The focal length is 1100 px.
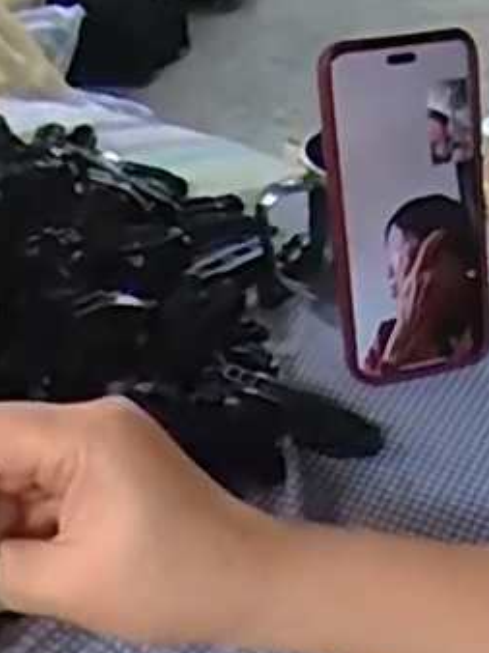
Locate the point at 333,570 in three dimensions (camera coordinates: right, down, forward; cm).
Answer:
(2.6, 7.2, 32.0)

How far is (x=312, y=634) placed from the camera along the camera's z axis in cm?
32.1

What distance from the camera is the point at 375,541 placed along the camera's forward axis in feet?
1.096

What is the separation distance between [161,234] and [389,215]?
0.120m

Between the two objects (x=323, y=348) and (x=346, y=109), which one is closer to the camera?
(x=346, y=109)

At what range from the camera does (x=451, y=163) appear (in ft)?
1.730

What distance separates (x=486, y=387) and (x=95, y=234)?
20.6 centimetres

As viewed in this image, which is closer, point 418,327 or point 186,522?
point 186,522

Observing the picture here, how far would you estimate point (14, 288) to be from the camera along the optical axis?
502 millimetres

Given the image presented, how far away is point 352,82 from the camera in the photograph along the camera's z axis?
20.01 inches

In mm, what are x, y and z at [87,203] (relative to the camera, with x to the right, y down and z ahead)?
(-77, -60, 566)

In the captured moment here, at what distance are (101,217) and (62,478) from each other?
26.8cm

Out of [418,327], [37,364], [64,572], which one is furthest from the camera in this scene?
[418,327]

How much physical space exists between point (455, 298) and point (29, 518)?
268mm

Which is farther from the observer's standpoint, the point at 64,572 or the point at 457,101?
the point at 457,101

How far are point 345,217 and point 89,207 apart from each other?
0.130m

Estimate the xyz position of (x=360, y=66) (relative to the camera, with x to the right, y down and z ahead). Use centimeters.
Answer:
(5.3, -11.6, 50.7)

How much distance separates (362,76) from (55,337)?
0.593ft

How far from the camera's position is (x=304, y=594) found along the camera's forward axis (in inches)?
12.48

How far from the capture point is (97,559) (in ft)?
1.001

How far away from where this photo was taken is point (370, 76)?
51.0cm

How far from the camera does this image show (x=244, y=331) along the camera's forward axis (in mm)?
558

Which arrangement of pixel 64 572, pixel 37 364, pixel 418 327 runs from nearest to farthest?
pixel 64 572 < pixel 37 364 < pixel 418 327
